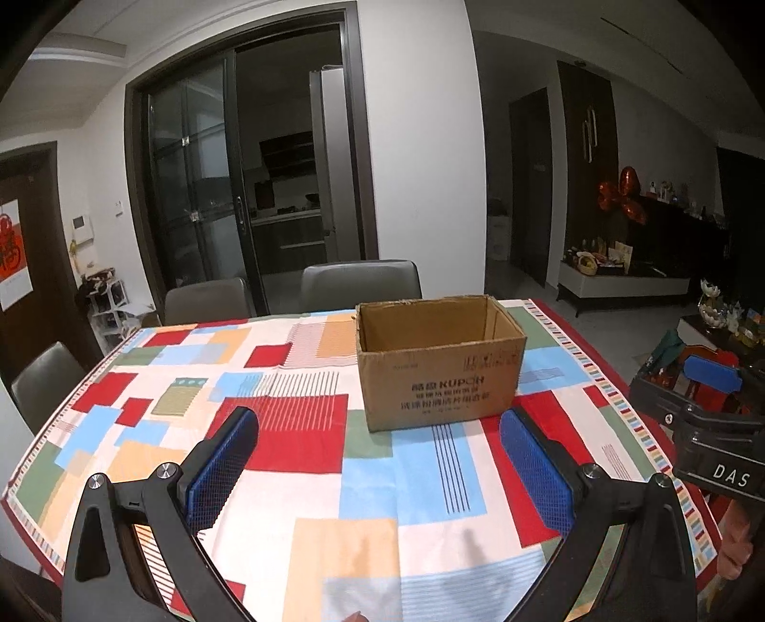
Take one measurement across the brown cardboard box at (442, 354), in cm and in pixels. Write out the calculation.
Actual span ~ 20.2 cm
Edge pixels: (438, 299), (447, 422)
Span in pixels = sqrt((447 - 438)**2 + (422 - 299)**2) = 123 px
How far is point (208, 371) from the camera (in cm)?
61.2
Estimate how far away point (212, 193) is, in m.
1.427
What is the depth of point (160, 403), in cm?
50.4
